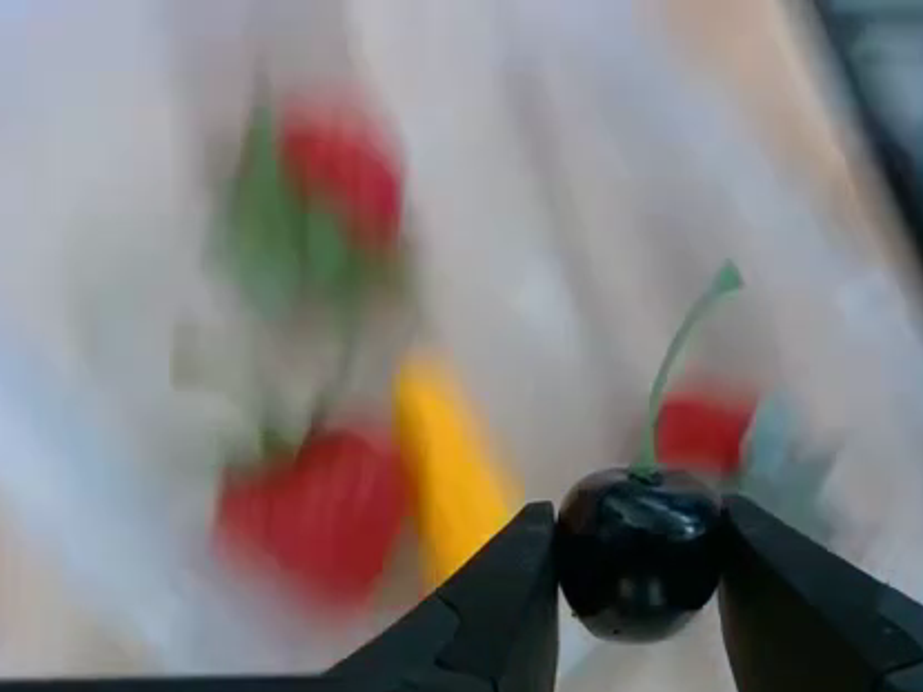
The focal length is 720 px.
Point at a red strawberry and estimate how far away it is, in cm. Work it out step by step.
Pixel: (310, 512)
Edge pixels: (278, 569), (364, 432)
Size in pixels = √((364 - 278)² + (569 - 432)²) = 162 px
True size ≈ 3.1 cm
Depth = focal length × true size / size in pixels = 720 × 3.1 / 162 = 13.8 cm
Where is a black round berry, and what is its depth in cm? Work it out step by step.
Pixel: (641, 521)
Edge pixels: (629, 638), (646, 470)
Size in pixels = √((646 - 629)² + (638 - 470)²) = 169 px
True size ≈ 2.3 cm
Depth = focal length × true size / size in pixels = 720 × 2.3 / 169 = 9.8 cm
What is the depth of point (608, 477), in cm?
10.1
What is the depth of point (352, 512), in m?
0.14
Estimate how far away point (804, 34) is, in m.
0.23
